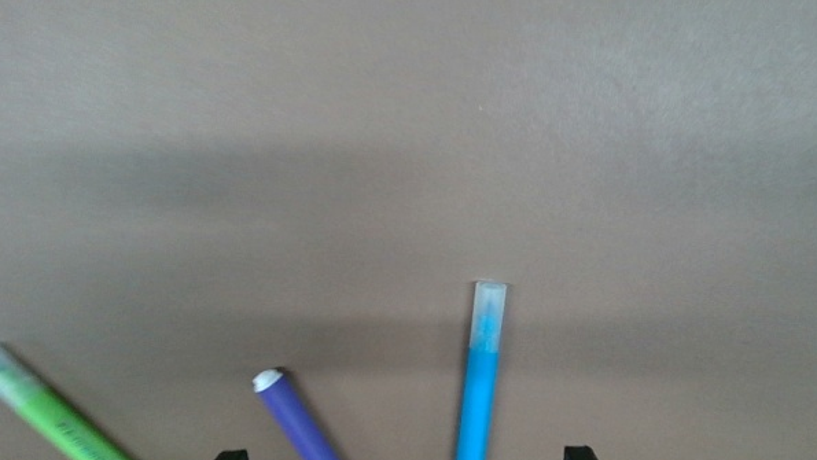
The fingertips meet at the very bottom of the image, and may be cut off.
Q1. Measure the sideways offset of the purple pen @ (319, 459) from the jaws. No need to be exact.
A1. 5 cm left

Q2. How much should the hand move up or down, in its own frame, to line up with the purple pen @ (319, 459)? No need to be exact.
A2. 6 cm down

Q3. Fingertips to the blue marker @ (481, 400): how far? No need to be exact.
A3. 12 cm

